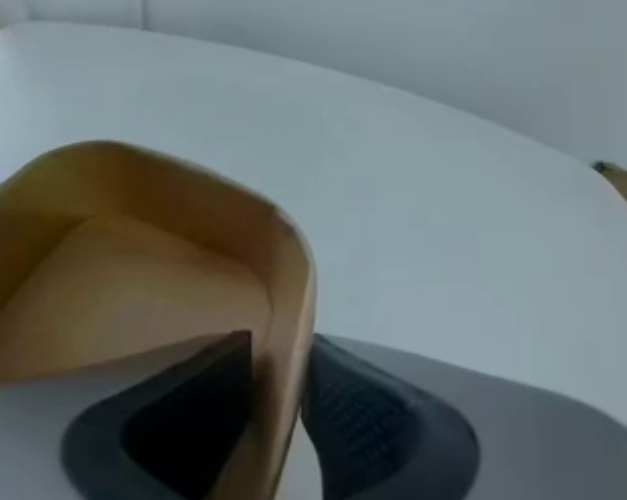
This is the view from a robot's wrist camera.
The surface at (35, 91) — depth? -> Looks like 24.3 cm.
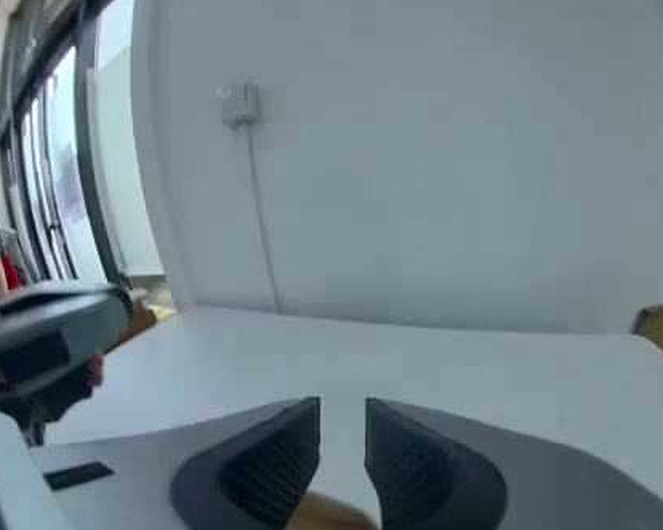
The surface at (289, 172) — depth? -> Looks like 54.0 cm.
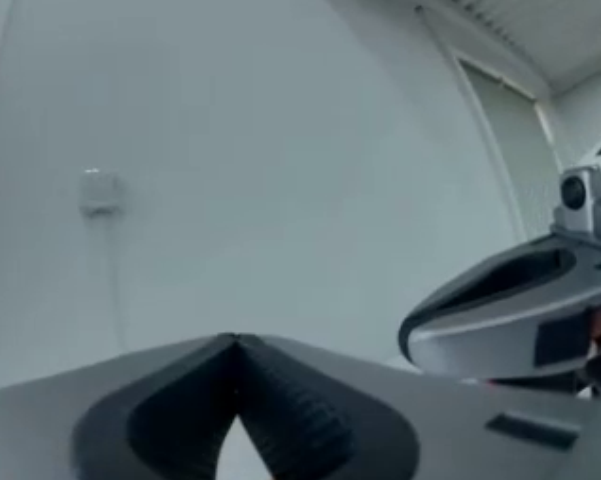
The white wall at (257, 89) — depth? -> Looks like 80.4 cm.
